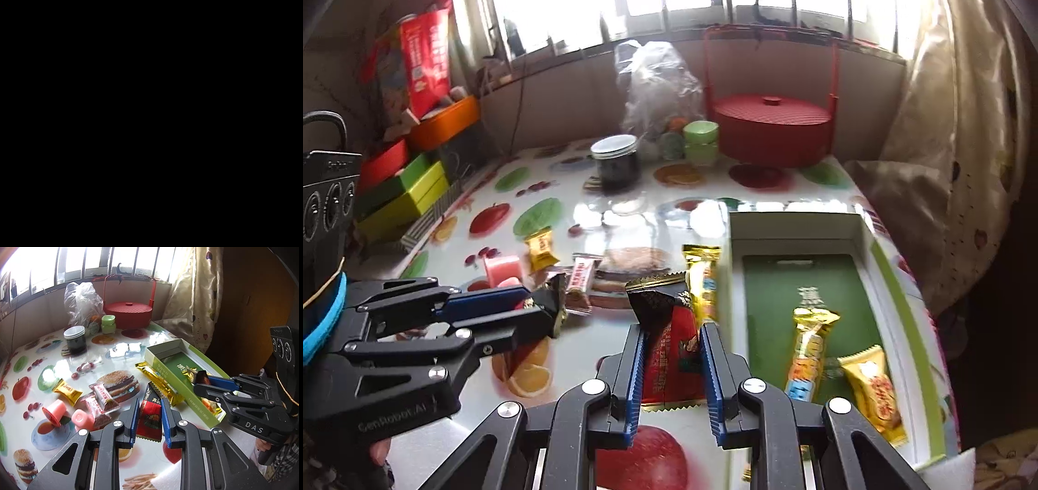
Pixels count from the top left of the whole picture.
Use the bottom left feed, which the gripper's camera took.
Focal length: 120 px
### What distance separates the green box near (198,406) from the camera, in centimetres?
Roughly 20.5 centimetres

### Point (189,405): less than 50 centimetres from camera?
Yes

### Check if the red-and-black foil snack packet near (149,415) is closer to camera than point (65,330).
Yes

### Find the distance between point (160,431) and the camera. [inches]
Roughly 4.0 inches

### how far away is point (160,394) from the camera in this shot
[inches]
Roughly 4.9 inches

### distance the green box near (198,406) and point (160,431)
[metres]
Roughly 0.136 metres

